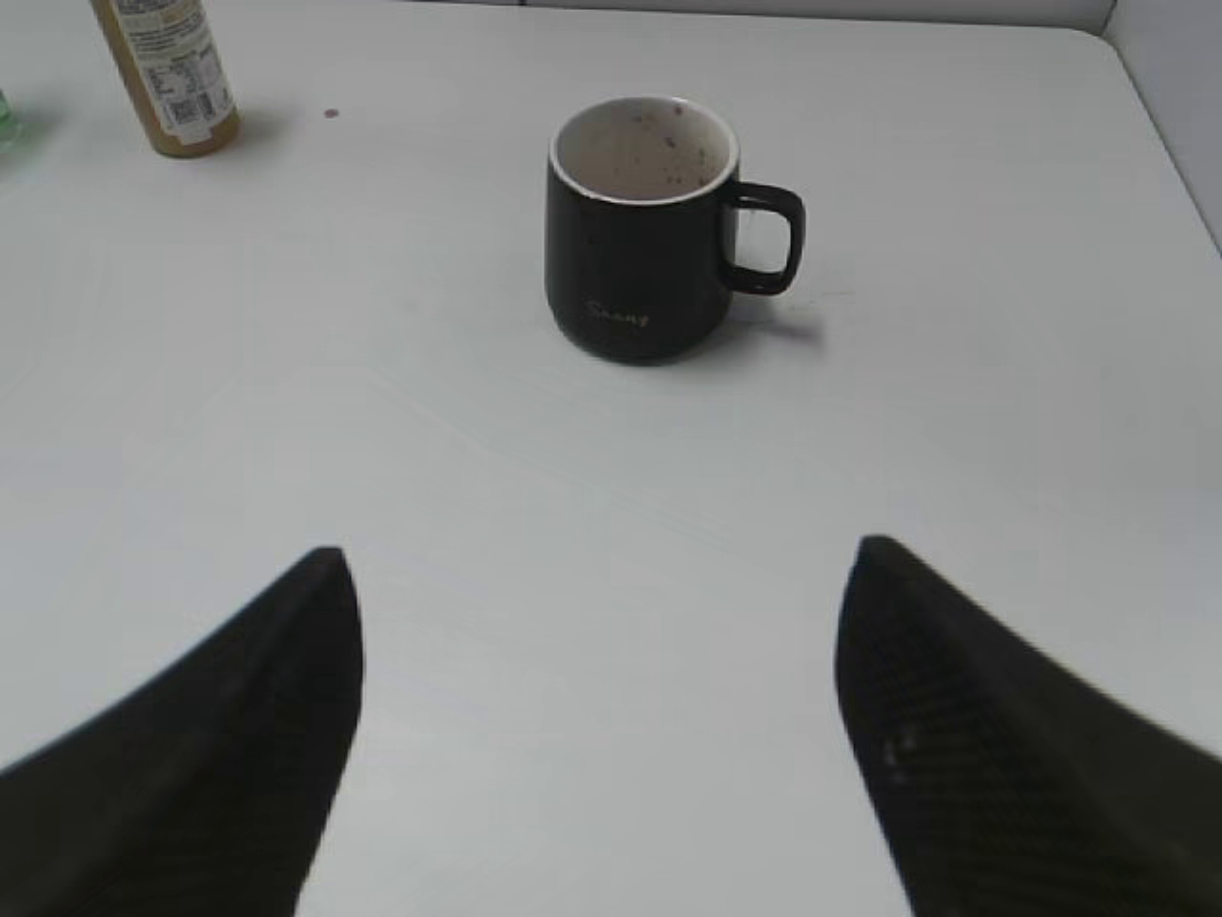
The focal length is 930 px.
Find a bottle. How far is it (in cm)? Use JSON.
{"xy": [159, 39], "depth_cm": 48.2}
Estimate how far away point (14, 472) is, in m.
0.39
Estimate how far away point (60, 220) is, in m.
0.50
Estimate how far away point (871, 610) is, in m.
0.11
